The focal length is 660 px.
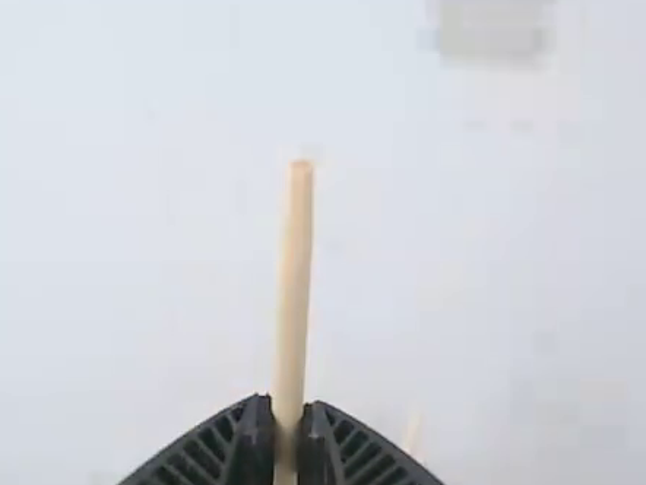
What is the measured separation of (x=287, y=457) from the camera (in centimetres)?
12.5

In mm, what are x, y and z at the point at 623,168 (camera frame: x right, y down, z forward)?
(146, -36, 329)

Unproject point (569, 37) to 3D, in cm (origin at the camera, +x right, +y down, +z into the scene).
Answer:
(11.3, -9.4, 31.2)

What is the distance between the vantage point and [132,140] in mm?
367

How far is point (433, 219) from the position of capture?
357 mm

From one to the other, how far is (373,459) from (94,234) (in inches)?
12.91

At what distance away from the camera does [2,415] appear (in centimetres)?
48.0

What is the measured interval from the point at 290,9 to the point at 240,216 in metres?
0.11

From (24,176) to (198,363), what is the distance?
15.4 cm

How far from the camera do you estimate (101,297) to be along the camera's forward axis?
0.42m

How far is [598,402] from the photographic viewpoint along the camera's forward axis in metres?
0.38

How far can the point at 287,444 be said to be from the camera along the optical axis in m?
0.12

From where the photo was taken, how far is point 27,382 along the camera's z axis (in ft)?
1.51

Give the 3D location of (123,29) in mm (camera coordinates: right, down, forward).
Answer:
(-101, -108, 344)

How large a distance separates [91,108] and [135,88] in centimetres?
2.9

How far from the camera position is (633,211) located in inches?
13.21

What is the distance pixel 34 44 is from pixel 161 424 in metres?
0.25

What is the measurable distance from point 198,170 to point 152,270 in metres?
0.07
